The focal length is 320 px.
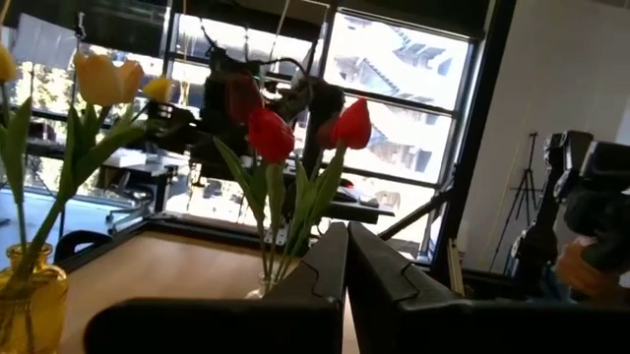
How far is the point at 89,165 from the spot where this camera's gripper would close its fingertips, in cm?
30.3

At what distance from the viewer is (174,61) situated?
124.96 inches

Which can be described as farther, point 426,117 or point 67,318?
point 426,117

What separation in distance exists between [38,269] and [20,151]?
12.1 cm

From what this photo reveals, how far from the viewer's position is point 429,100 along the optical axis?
3.549 meters

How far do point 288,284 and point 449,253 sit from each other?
804 millimetres

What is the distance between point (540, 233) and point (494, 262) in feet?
10.584

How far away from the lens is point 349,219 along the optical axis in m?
1.238

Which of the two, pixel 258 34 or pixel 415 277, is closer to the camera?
pixel 415 277

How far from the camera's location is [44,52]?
9.214 ft

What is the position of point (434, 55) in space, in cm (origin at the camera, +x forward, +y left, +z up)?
(347.4, -128.1, 136.7)

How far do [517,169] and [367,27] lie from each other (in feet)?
7.421

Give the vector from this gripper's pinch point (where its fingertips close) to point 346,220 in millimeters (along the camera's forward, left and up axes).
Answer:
(1128, -103, -139)

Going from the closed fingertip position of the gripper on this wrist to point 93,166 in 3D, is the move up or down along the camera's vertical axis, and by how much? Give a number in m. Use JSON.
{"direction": "up", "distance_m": 0.032}

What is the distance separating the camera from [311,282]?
6.4 centimetres

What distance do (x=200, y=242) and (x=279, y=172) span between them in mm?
554

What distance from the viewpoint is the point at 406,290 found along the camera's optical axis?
0.061 metres

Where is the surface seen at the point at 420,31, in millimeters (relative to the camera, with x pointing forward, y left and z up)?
(3442, -1120, 1613)

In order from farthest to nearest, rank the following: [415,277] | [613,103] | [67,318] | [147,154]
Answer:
[613,103]
[147,154]
[67,318]
[415,277]

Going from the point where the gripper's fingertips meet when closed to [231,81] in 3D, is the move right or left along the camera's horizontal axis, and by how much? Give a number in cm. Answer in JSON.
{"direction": "left", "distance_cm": 8.8}

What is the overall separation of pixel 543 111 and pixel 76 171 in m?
4.077

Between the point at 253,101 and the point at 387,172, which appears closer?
the point at 253,101

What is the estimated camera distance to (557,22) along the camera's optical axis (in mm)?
3203

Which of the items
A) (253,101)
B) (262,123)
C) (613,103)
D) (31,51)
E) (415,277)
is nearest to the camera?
(415,277)

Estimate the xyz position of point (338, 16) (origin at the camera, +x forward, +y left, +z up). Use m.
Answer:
(3.450, -0.221, 1.786)

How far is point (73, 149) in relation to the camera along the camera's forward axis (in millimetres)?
298

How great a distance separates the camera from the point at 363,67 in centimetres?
352.2
